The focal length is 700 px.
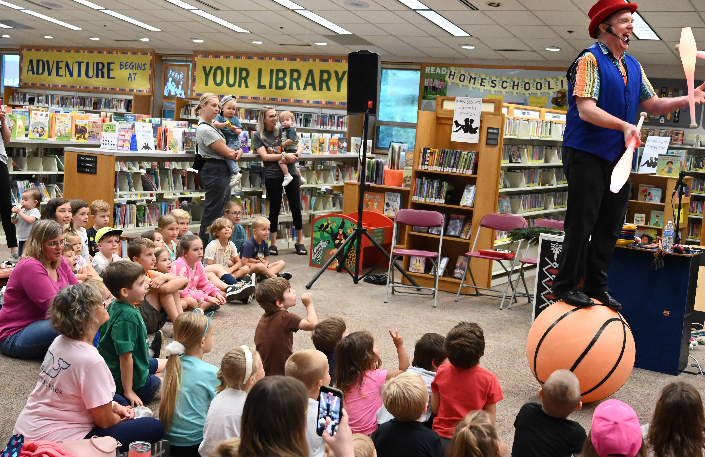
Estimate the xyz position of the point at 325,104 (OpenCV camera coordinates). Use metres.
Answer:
(-0.60, -2.82, 16.03)

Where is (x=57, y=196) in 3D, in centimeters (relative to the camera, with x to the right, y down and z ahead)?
(-360, -39, 871)

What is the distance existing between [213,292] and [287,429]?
4243 mm

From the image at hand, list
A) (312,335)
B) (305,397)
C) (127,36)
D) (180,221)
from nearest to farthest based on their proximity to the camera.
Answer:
(305,397)
(312,335)
(180,221)
(127,36)

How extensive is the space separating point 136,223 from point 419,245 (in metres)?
3.20

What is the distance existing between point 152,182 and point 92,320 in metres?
5.39

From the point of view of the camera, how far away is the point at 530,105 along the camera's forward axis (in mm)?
13951

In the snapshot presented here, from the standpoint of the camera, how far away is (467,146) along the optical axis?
7.67 metres

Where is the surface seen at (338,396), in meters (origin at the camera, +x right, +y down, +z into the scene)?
(-0.04, 0.44, 1.84)

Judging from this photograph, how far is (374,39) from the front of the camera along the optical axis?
44.2 feet

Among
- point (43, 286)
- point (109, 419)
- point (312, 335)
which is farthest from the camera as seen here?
point (43, 286)

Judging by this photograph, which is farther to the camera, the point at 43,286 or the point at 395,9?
the point at 395,9

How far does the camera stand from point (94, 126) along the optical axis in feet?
30.3

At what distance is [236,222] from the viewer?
7.22 metres

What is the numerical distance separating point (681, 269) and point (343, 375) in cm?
291

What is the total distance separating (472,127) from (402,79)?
8243 millimetres

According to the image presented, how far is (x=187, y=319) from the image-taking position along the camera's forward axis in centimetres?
326

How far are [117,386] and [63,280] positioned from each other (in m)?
1.19

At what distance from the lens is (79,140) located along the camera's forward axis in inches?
352

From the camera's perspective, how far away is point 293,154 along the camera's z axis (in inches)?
348

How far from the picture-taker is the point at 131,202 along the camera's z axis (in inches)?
315

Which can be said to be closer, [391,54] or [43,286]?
[43,286]

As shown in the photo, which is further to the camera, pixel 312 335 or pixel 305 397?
pixel 312 335
